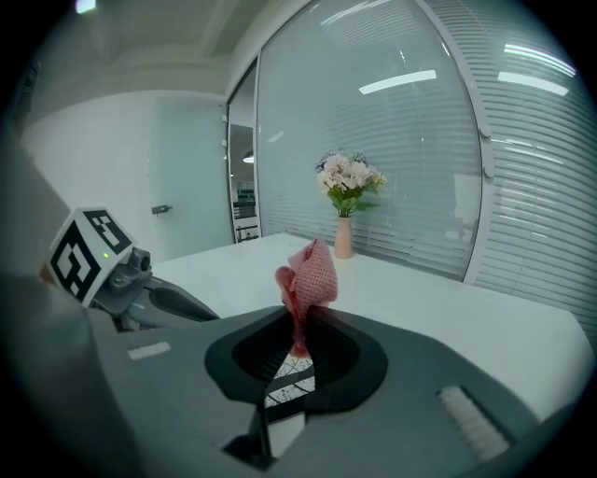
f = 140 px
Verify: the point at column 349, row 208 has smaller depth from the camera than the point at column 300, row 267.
no

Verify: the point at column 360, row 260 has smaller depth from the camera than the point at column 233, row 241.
yes

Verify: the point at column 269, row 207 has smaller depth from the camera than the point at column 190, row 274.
no

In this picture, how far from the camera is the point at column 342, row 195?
331 millimetres

